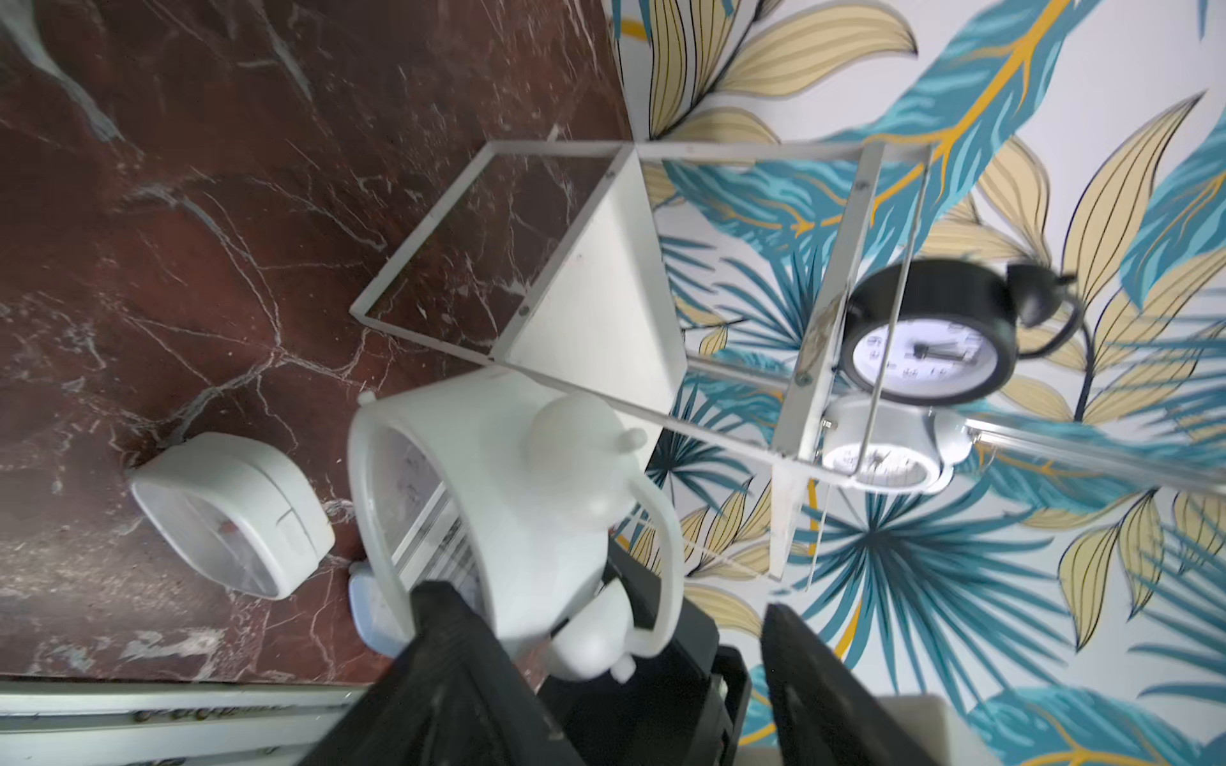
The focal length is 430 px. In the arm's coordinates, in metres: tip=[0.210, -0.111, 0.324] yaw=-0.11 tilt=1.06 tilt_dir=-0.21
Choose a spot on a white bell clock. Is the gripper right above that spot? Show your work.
White bell clock: pixel (518, 477)
Spot straight below the gripper: (514, 567)
Offset right in the image ≈ 0.013 m
Offset up in the image ≈ 0.015 m
Image right, in the arm's axes = (cos(yaw), sin(yaw)) = (cos(-0.11), sin(-0.11)) = (0.994, -0.110)
Image up, in the arm's axes = (-sin(yaw), cos(yaw)) = (0.110, 0.994)
Move = offset right × image right + offset up × image up = 0.013 × (0.994, -0.110) + 0.015 × (0.110, 0.994) = (0.015, 0.013) m
Goal = tip + move = (0.210, -0.111) + (0.015, 0.013) = (0.225, -0.098) m
Length of the move = √(0.015² + 0.013²) = 0.01985 m
Lined up (within 0.02 m)? 0.01985 < 0.02, so yes
